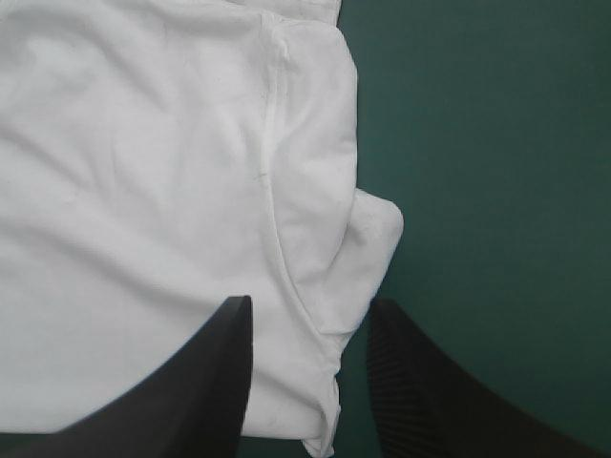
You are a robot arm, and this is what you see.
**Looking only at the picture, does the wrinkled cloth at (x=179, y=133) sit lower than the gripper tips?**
No.

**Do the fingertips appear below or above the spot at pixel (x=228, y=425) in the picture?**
In the picture, the fingertips are above the spot at pixel (x=228, y=425).

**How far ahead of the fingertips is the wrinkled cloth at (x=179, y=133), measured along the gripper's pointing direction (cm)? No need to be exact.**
23cm more.

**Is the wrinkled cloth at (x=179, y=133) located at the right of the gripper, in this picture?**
no

